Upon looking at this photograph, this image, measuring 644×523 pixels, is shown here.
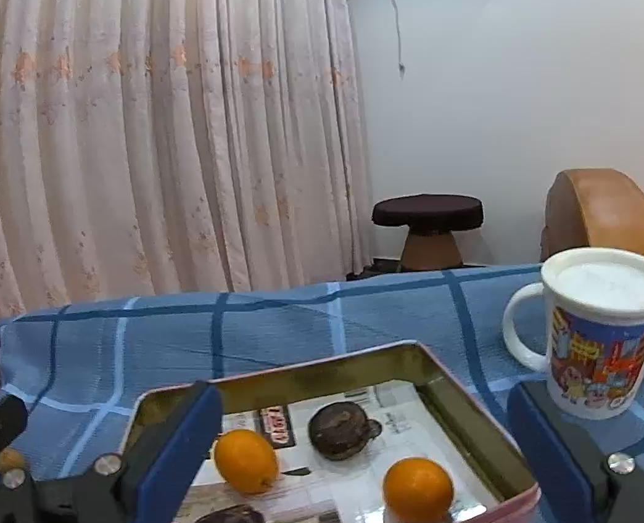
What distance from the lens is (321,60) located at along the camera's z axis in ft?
6.69

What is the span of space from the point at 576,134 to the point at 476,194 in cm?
79.0

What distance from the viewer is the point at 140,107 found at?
117.1cm

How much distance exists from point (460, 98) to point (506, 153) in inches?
18.07

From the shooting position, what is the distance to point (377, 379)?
0.27m

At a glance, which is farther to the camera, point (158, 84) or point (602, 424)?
point (158, 84)

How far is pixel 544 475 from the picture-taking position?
7.3 cm

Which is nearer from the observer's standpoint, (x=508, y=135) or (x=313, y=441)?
(x=313, y=441)

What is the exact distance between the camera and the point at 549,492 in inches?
2.70

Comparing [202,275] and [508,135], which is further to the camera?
[508,135]

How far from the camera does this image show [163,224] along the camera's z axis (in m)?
1.32

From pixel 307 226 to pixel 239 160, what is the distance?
2.085 feet

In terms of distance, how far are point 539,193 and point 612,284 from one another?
226.3 cm

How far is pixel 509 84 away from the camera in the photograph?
194.9cm

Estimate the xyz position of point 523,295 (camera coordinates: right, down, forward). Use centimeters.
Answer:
(14.3, 2.3, 24.2)

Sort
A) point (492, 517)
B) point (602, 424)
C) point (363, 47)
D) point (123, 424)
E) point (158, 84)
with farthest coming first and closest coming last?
point (363, 47) > point (158, 84) > point (123, 424) > point (602, 424) > point (492, 517)

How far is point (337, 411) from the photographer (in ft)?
0.73

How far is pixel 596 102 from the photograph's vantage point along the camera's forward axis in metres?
1.68

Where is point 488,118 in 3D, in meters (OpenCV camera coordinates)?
(1.024, -0.920, 2.101)

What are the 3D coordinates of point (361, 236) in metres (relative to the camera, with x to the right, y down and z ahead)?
(0.262, -0.169, 2.537)

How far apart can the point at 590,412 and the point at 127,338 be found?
0.39 m

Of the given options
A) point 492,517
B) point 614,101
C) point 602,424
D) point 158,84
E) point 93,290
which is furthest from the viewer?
point 614,101

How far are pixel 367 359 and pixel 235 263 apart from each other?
138.6cm
